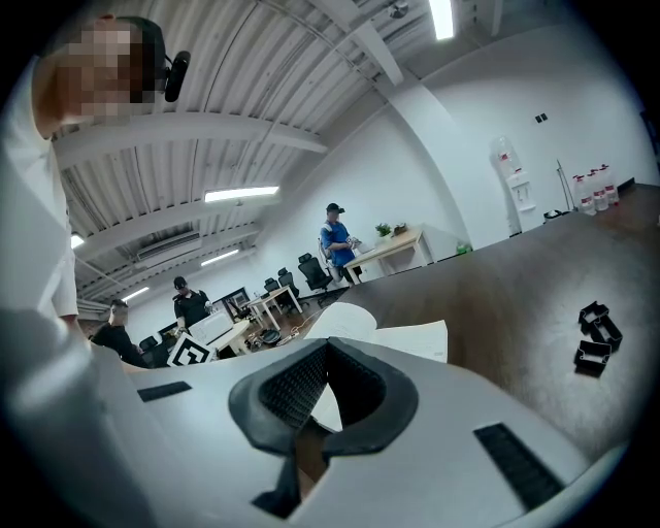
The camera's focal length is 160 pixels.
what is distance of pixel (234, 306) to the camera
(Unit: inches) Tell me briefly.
In camera coordinates, pixel (234, 306) has a depth of 185.7 inches.
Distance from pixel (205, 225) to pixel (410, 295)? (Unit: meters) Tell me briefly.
A straight line from pixel (410, 295) to pixel (205, 225) would be 4.417 meters long.
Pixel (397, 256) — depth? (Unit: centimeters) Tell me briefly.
Measured from the camera, pixel (397, 256) is 259.2 centimeters away.
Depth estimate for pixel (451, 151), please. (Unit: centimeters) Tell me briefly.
The distance between the lens and pixel (451, 151) is 140.2 centimeters.
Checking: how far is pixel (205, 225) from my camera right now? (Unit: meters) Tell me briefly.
From the lens, pixel (205, 225) is about 3.243 meters away.
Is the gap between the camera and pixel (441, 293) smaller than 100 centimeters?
Yes.
